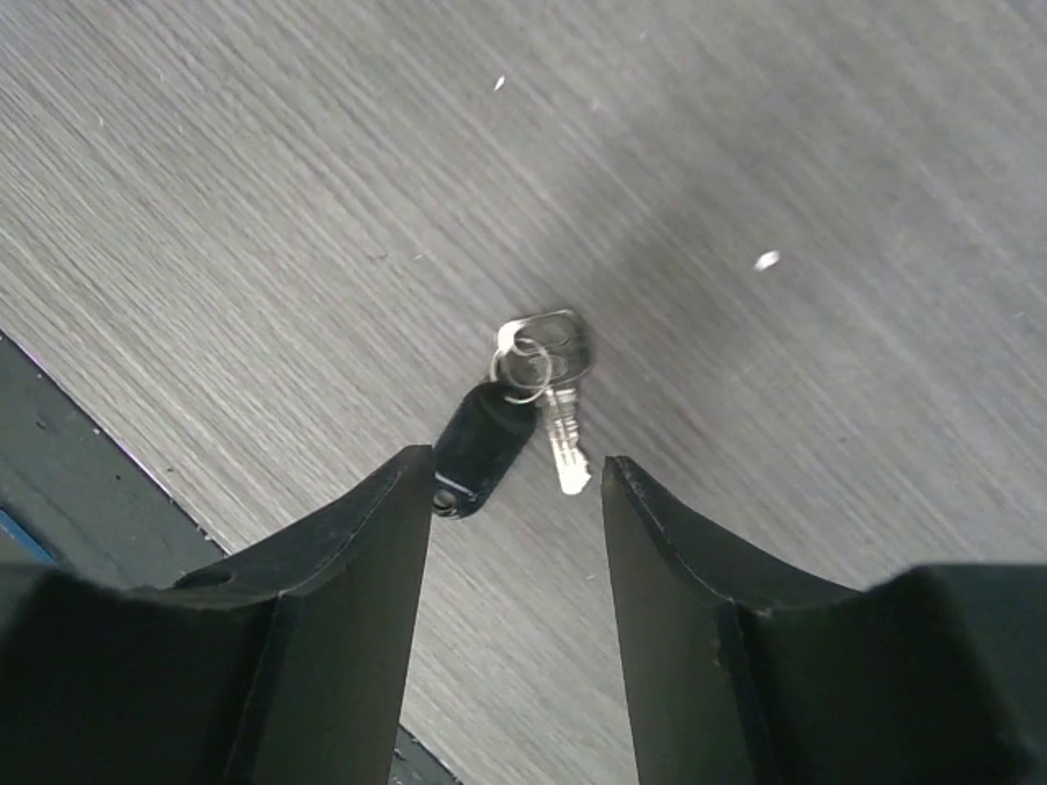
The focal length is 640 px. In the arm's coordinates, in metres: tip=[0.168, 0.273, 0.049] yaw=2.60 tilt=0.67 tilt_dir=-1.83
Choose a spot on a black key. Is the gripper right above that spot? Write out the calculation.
Black key: at (488, 429)
Spot straight below the gripper: (541, 429)
Gap right in the image ≈ -0.014 m
Gap up in the image ≈ 0.001 m
Image right, in the arm's axes = (cos(yaw), sin(yaw)) = (cos(2.60), sin(2.60)) = (-0.857, 0.516)
Image up, in the arm's axes = (-sin(yaw), cos(yaw)) = (-0.516, -0.857)
Move = gap right × image right + gap up × image up = -0.014 × (-0.857, 0.516) + 0.001 × (-0.516, -0.857) = (0.011, -0.008) m
Target = tip + move = (0.168, 0.273) + (0.011, -0.008) = (0.179, 0.265) m
Length of the move = √(0.011² + (-0.008)²) = 0.014 m
Lined up (within 0.02 m)? 0.014 < 0.02, so yes
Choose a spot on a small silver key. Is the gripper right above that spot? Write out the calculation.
Small silver key: at (543, 350)
Spot straight below the gripper: (541, 429)
Gap right in the image ≈ 0.000 m
Gap up in the image ≈ 0.022 m
Image right, in the arm's axes = (cos(yaw), sin(yaw)) = (cos(2.60), sin(2.60)) = (-0.857, 0.516)
Image up, in the arm's axes = (-sin(yaw), cos(yaw)) = (-0.516, -0.857)
Move = gap right × image right + gap up × image up = 0.000 × (-0.857, 0.516) + 0.022 × (-0.516, -0.857) = (-0.011, -0.019) m
Target = tip + move = (0.168, 0.273) + (-0.011, -0.019) = (0.157, 0.254) m
Length of the move = √((-0.011)² + (-0.019)²) = 0.022 m
Lined up (within 0.02 m)? 0.022 ≥ 0.02, so no
